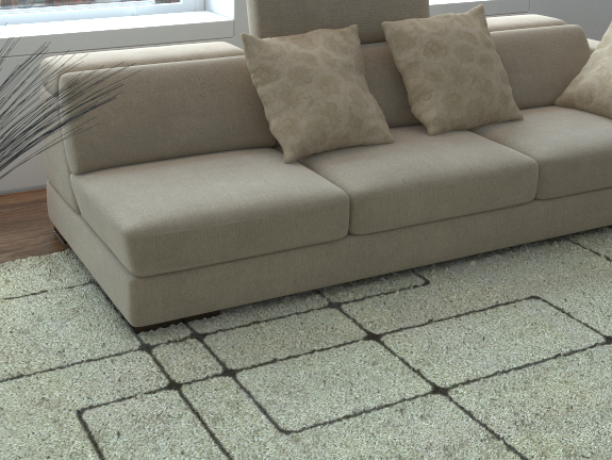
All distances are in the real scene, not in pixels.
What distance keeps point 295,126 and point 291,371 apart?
952 mm

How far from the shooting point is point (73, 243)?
3299 mm

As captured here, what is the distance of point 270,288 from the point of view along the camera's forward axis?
304 centimetres

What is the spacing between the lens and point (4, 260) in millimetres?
3379

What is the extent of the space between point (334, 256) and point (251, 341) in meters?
0.44

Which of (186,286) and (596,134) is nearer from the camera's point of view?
(186,286)

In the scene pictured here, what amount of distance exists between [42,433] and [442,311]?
1.33 m

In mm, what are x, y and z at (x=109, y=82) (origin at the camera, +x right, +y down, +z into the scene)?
(-677, -506, 3189)

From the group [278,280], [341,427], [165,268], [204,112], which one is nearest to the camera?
[341,427]

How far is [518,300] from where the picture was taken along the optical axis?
318cm

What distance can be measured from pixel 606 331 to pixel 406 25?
139cm

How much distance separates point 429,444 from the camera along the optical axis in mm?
2417

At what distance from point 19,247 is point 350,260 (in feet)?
4.14

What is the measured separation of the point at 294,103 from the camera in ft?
10.9

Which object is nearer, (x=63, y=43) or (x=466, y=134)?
(x=466, y=134)

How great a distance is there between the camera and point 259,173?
10.3 feet

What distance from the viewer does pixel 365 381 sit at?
2.68 meters

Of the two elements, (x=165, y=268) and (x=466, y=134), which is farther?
(x=466, y=134)

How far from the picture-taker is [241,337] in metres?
2.89

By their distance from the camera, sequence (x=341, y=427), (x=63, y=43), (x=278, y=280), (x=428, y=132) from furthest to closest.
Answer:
(x=63, y=43)
(x=428, y=132)
(x=278, y=280)
(x=341, y=427)

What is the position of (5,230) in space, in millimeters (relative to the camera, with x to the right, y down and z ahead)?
(-1172, 3, 3631)

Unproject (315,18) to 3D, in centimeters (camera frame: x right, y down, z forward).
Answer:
(4, -81, 358)

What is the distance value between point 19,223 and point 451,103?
1761 mm
